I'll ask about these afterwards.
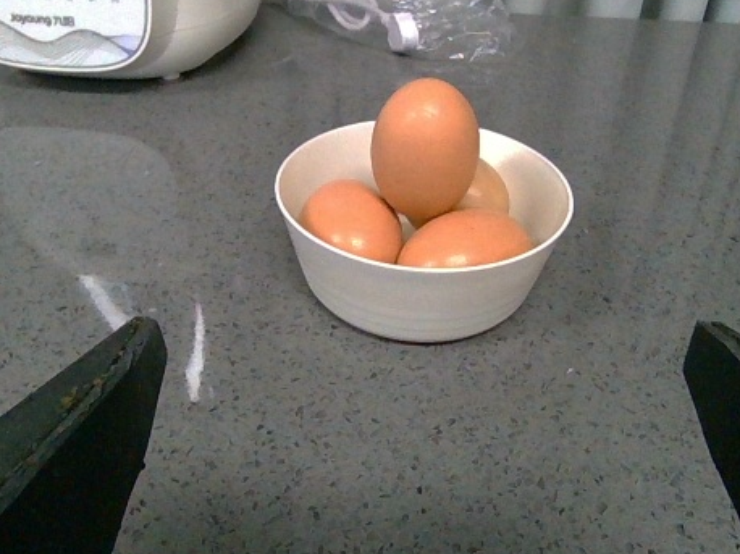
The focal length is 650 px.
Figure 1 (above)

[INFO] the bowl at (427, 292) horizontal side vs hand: Right
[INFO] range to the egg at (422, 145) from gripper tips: 0.15m
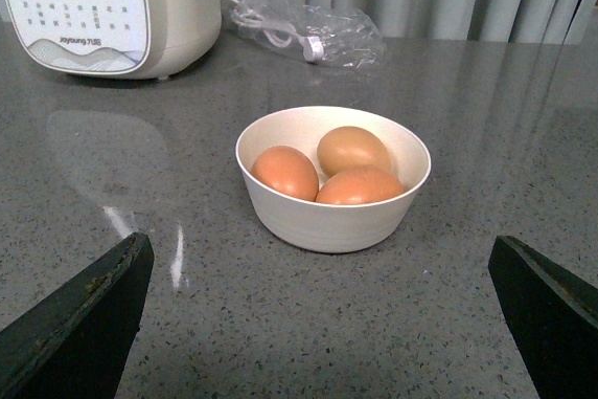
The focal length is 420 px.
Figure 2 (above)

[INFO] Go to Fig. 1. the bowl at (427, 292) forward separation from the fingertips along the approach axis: 0.10m
